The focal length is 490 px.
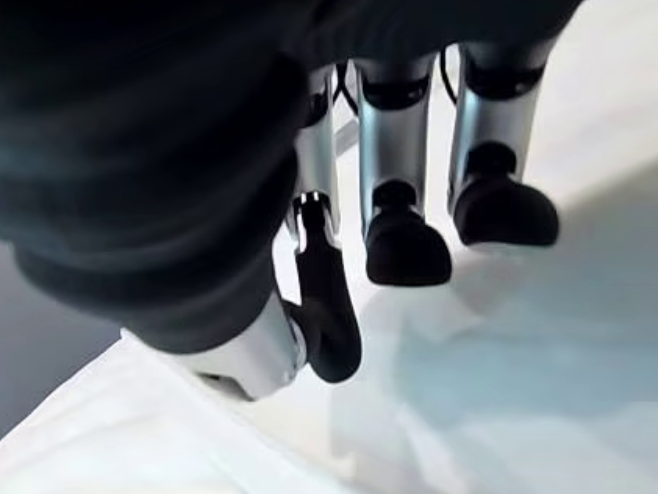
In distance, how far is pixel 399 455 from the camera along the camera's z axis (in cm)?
18.6

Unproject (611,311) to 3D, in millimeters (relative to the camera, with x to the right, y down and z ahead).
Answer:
(99, 24, 183)

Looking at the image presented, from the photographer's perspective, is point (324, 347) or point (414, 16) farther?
point (324, 347)

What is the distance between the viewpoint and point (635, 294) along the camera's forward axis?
183 mm

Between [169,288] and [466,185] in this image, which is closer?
[169,288]

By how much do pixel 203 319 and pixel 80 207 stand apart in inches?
1.30

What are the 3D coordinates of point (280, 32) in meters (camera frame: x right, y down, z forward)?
(-0.006, -0.026, 0.063)

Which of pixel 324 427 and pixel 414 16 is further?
pixel 324 427

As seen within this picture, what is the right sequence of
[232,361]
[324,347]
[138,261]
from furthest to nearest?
[324,347]
[232,361]
[138,261]

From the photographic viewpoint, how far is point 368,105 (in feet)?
0.532

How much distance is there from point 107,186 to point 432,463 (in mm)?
159

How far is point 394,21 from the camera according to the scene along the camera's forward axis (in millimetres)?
81

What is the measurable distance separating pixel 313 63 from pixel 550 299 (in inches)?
6.23

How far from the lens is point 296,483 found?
0.201 meters

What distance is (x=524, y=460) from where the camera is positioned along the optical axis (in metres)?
0.160

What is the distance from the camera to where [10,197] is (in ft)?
0.203

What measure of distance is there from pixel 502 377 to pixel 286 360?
0.334ft

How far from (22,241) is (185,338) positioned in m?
0.035

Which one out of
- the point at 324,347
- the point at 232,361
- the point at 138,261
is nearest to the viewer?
the point at 138,261

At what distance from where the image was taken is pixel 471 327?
212mm

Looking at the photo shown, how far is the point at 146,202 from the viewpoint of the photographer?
0.064 meters

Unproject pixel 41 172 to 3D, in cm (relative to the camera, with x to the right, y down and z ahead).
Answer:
(-3.5, -0.9, 5.9)

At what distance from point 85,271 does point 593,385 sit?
16.0 cm
